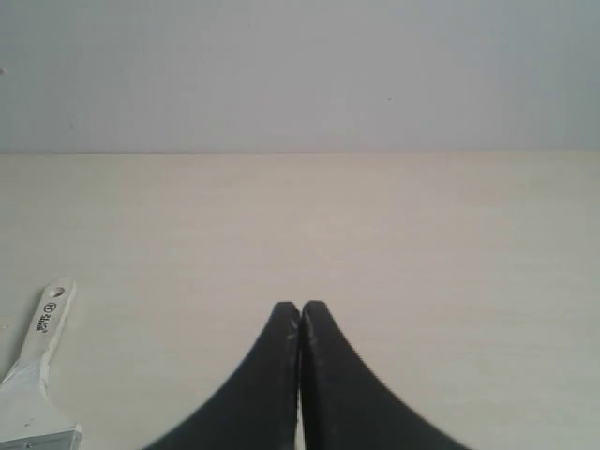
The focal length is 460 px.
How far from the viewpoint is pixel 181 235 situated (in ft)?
1.632

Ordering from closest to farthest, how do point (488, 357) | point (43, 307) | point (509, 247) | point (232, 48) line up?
point (488, 357), point (43, 307), point (509, 247), point (232, 48)

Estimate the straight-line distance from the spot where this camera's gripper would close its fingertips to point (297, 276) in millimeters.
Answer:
320

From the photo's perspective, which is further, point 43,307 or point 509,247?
point 509,247

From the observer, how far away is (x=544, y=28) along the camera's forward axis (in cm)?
58.3

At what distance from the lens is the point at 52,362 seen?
1.159ft

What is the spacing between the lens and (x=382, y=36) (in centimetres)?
59.4

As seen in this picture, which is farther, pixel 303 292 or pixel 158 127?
pixel 158 127

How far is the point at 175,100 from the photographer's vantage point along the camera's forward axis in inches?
25.84

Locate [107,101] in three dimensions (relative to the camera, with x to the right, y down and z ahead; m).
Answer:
(-0.272, -0.149, 0.663)

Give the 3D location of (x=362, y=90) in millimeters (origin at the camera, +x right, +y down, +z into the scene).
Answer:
(87, -159, 635)

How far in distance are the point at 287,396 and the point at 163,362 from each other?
0.306m

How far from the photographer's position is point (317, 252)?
1.542 feet

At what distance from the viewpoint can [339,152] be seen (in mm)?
681

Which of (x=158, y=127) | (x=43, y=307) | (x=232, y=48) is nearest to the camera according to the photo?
(x=43, y=307)

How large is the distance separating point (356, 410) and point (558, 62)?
26.15 inches

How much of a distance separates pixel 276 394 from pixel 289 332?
0.022 meters

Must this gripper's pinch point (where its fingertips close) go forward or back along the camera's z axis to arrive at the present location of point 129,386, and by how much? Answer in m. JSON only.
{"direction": "forward", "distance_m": 0.213}

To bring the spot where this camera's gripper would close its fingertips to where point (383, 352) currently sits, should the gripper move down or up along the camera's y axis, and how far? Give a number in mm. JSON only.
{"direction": "down", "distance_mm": 80}

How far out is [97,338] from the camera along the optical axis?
14.68 inches

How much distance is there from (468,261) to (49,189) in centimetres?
50.3

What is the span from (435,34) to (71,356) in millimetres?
535

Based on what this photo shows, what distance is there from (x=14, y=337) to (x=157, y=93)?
0.384 m

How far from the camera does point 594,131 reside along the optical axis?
0.660 meters

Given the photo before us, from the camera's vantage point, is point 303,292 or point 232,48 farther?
point 232,48

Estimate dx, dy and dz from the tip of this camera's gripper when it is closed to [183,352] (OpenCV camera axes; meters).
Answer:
(-0.091, 0.080, 0.239)

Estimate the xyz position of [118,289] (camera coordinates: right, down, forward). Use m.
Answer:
(-0.164, 0.076, 0.423)
